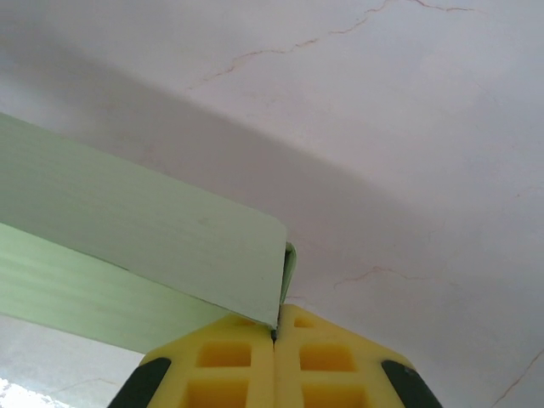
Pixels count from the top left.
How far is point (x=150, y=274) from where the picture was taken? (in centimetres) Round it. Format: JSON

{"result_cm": 8}

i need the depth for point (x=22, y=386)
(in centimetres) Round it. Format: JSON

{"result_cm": 17}

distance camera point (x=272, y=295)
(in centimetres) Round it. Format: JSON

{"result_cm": 8}

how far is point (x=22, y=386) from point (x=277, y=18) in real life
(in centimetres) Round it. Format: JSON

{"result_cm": 28}

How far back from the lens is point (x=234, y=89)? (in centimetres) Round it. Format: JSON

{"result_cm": 23}

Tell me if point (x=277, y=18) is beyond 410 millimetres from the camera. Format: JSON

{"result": false}

